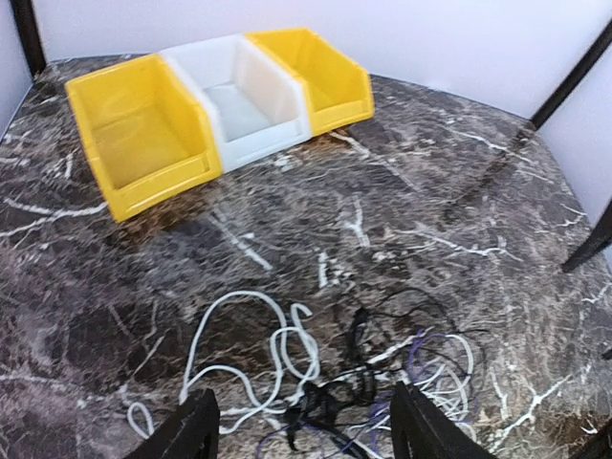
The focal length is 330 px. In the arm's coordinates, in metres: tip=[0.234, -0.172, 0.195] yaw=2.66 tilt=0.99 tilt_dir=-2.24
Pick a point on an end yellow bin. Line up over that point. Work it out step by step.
End yellow bin: pixel (147, 139)
Spot straight below the gripper: (245, 407)
Gap right in the picture ≈ -0.141 m
Gap up in the picture ≈ 0.281 m
Picture right, in the arm's axes = (cos(yaw), sin(yaw)) = (cos(2.66), sin(2.66)) = (-0.886, 0.463)
Picture up, in the arm's axes = (-sin(yaw), cos(yaw)) = (-0.463, -0.886)
Move = gap right * picture right + gap up * picture up = -0.141 * (-0.886, 0.463) + 0.281 * (-0.463, -0.886) = (-0.005, -0.314) m
Target = tip + move = (0.234, -0.172) + (-0.005, -0.314) = (0.229, -0.486) m
Distance to move = sqrt((-0.005)^2 + (-0.314)^2) = 0.314 m
Lined up to begin with (within 0.02 m)? 0.314 >= 0.02, so no
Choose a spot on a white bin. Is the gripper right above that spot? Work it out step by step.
White bin: pixel (253, 102)
Spot straight below the gripper: (245, 407)
Gap right in the picture ≈ -0.017 m (measured parallel to the ground, though from here the point appears right of the landing spot)
Gap up in the picture ≈ 0.372 m
Picture right, in the arm's axes = (cos(yaw), sin(yaw)) = (cos(2.66), sin(2.66)) = (-0.886, 0.463)
Picture up, in the arm's axes = (-sin(yaw), cos(yaw)) = (-0.463, -0.886)
Move = gap right * picture right + gap up * picture up = -0.017 * (-0.886, 0.463) + 0.372 * (-0.463, -0.886) = (-0.157, -0.337) m
Target = tip + move = (0.234, -0.172) + (-0.157, -0.337) = (0.077, -0.509) m
Distance to move = sqrt((-0.157)^2 + (-0.337)^2) = 0.372 m
Lined up (within 0.02 m)? 0.372 >= 0.02, so no
